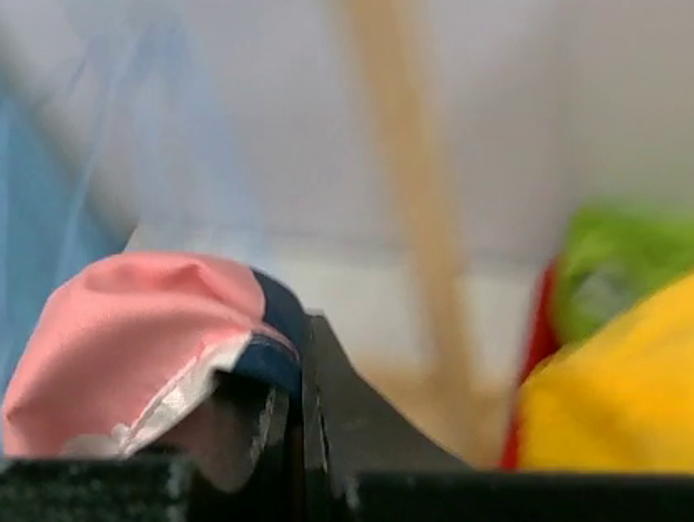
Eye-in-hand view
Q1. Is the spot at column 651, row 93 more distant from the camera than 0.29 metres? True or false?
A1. true

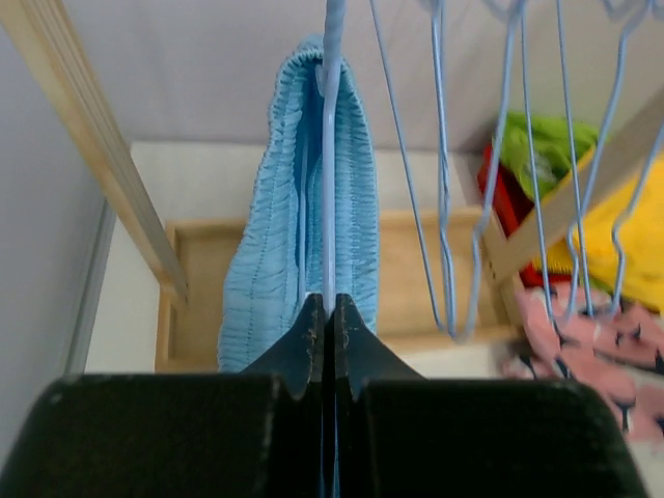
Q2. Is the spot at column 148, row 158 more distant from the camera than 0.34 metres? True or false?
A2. true

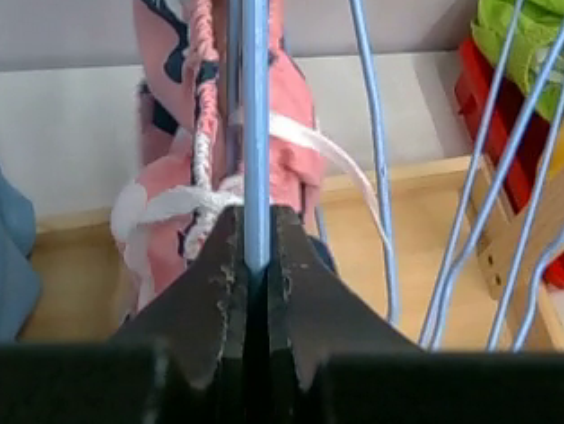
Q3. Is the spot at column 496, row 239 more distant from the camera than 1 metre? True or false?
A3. false

